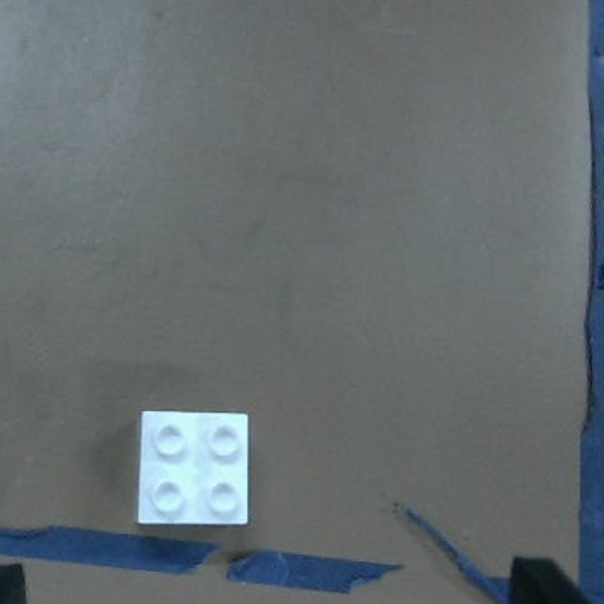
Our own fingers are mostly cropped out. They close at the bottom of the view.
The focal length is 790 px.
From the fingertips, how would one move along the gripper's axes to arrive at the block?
0.015 m left / 0.004 m up / 0.072 m forward
